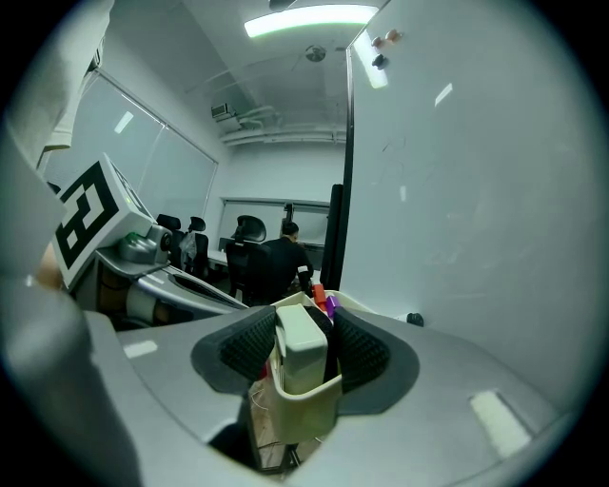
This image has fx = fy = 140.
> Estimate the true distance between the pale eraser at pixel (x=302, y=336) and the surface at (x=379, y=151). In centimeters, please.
20.9
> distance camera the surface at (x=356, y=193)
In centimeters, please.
19.2
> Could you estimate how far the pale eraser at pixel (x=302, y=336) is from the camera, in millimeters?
73
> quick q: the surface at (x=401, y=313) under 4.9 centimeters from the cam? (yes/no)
No
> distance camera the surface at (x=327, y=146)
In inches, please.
84.3
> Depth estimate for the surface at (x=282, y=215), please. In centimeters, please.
235.1
